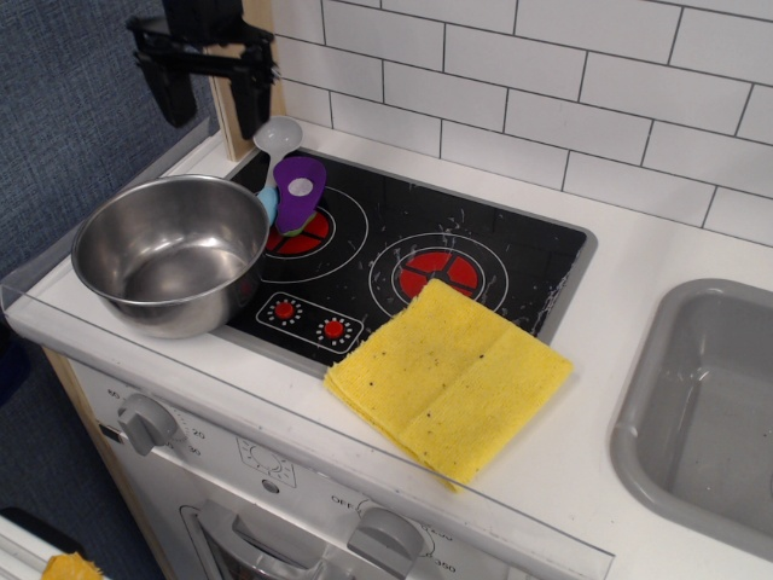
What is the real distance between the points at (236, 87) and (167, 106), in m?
0.062
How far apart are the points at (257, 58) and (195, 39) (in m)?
0.039
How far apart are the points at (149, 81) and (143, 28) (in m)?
0.033
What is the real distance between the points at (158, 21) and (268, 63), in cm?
8.2
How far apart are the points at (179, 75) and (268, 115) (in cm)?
6.5
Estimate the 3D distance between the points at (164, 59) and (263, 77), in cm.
7.1
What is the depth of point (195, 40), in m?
0.445
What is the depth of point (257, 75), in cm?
45.5
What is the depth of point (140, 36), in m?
0.472
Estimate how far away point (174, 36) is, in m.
0.450
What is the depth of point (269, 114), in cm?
48.9
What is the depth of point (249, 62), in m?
0.449
